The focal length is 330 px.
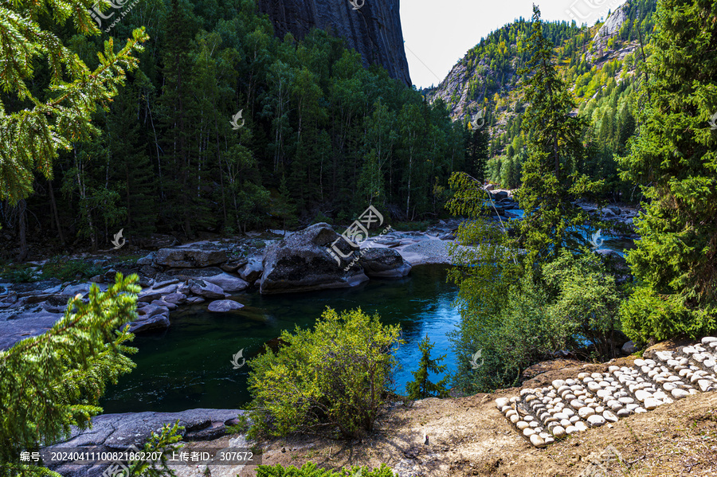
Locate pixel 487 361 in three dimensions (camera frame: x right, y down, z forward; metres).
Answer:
(3.39, 3.21, 8.51)

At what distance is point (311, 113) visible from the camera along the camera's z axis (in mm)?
40156

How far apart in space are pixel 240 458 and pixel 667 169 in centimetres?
1111

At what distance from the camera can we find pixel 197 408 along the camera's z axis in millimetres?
8758

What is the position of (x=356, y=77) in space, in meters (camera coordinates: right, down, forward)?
(-0.30, -24.27, 49.03)

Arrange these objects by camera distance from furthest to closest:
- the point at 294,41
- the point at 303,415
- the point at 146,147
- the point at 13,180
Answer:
the point at 294,41, the point at 146,147, the point at 303,415, the point at 13,180

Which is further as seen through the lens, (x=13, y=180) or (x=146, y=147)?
(x=146, y=147)

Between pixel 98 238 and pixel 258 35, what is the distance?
31402 mm

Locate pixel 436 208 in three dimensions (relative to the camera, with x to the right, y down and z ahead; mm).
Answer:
(11648, -4494, 48250)

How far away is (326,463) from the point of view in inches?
213

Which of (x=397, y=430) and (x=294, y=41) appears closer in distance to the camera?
(x=397, y=430)

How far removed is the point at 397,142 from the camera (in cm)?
4666

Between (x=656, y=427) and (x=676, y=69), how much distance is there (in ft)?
25.6

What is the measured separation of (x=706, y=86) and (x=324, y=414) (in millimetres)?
10421

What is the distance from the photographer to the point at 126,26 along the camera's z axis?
31.3m

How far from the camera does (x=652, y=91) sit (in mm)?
7973

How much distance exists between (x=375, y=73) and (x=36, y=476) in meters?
70.2

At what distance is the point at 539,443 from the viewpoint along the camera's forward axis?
505 cm

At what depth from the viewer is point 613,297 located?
323 inches

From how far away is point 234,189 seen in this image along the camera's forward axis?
29297 millimetres

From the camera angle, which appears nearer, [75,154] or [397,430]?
[397,430]

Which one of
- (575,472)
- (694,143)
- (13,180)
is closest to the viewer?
(13,180)

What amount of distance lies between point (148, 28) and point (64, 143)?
131ft
